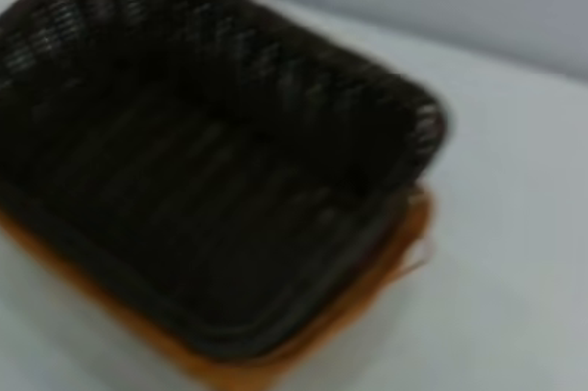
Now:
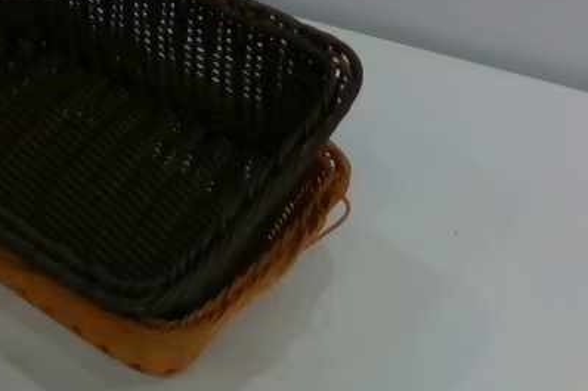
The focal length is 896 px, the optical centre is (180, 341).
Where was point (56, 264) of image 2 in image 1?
[150, 305]
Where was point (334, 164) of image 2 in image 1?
[420, 203]
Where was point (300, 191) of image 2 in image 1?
[385, 229]
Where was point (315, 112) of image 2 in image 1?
[401, 165]
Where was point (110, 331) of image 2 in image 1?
[197, 363]
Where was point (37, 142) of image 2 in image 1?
[135, 173]
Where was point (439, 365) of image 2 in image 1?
out of view
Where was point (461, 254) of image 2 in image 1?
[547, 289]
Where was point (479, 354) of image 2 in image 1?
out of view
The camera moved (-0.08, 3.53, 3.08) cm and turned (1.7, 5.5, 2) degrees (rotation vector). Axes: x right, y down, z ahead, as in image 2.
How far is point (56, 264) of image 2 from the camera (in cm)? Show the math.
In image 1: (150, 305)
Lens distortion: small
With the camera's turn undone = (150, 305) rotated by (-1.7, -5.5, -2) degrees = (63, 334)
Disparity in y = 334 − 264 = 70 px
Pixels from centre = 334 − 341 = -7 px
Depth = (focal length × move down − pixels from centre × move ahead) / disparity = (896 × 3.53 − (-7) × 3.08) / 70 = (3162.88 − (-21.56)) / 70 = 3184.44 / 70 = 45.5 cm
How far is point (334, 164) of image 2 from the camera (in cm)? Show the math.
In image 1: (420, 203)
Lens distortion: small
With the camera's turn undone = (420, 203) rotated by (-1.7, -5.5, -2) degrees = (325, 226)
Disparity in y = 226 − 164 = 62 px
Pixels from centre = 226 − 341 = -115 px
Depth = (focal length × move down − pixels from centre × move ahead) / disparity = (896 × 3.53 − (-115) × 3.08) / 62 = (3162.88 − (-354.2)) / 62 = 3517.08 / 62 = 56.7 cm
